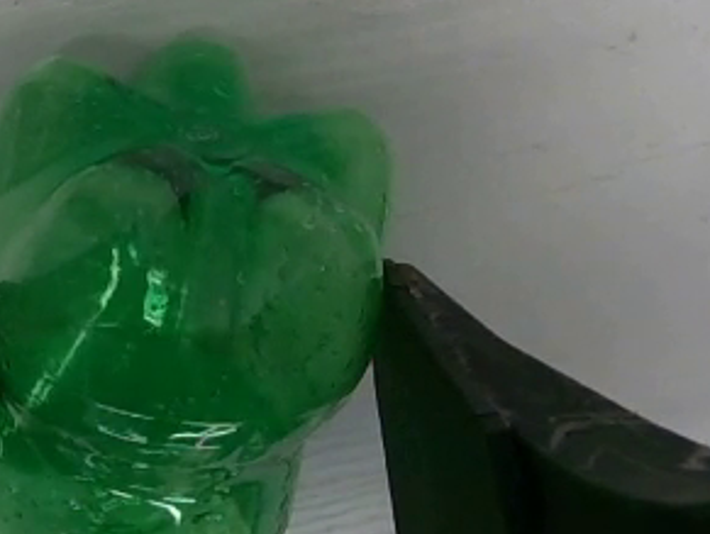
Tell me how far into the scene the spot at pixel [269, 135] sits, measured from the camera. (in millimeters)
I'd estimate 131 mm.

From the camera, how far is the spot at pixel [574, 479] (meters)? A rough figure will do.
It's roughly 0.07 m from the lens.

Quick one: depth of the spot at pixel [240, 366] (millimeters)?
I'd estimate 117 mm.

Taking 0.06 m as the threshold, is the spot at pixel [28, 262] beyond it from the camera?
yes

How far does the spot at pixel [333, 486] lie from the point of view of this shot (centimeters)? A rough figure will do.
Looks like 22 cm.

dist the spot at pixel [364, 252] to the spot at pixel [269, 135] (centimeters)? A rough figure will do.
Close to 2 cm.

